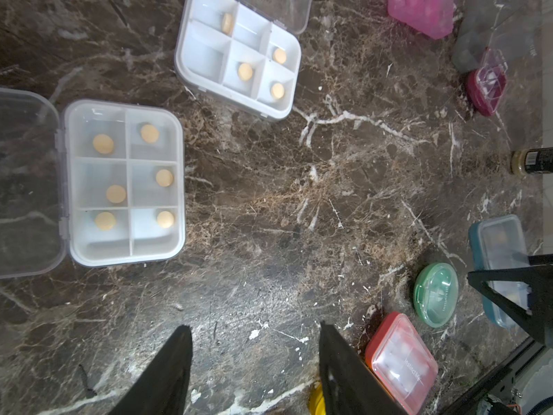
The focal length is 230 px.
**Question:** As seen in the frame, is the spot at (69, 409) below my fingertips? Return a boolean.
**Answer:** True

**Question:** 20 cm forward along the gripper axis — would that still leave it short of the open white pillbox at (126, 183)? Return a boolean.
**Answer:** False

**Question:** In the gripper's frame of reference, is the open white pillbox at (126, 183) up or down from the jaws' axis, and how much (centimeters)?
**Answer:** Up 3.3 cm

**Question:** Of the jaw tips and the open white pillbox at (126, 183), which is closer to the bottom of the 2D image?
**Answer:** The jaw tips

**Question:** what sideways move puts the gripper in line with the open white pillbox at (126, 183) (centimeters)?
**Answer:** Left 8.3 cm

